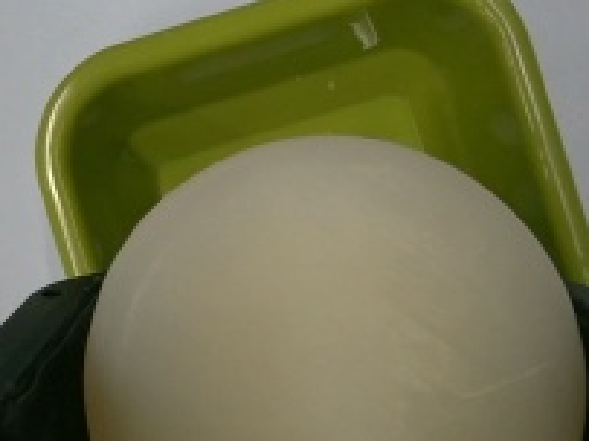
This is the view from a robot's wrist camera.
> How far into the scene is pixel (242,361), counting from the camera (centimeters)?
7.2
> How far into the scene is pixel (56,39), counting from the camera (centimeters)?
15.6
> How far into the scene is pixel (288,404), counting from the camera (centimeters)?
7.1
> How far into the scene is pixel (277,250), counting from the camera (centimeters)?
7.3
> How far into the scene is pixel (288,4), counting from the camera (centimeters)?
12.0
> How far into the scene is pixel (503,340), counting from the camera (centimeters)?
7.5
